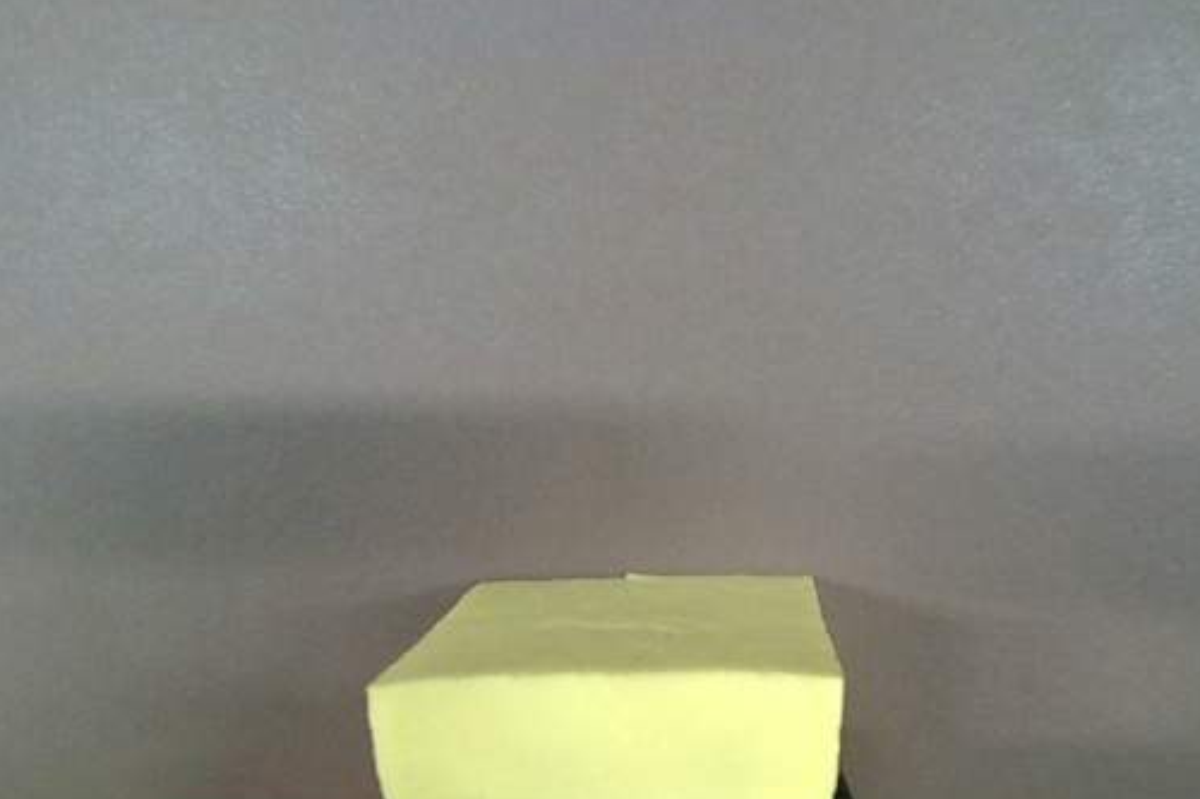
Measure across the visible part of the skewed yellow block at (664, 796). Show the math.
Physical size ≈ 5.9 cm
Endpoints: (385, 796), (831, 796)
Size in the image = 831 - 385 = 446 px
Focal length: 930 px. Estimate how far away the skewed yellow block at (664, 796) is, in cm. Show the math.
Distance = focal length · physical size / size in the image = 930 · 5.9 / 446 = 12.3 cm
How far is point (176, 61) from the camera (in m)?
0.17
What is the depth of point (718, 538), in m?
0.18
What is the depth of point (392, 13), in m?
0.17
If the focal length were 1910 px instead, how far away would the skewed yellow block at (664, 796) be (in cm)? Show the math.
Distance = focal length · physical size / size in the image = 1910 · 5.9 / 446 = 25.3 cm
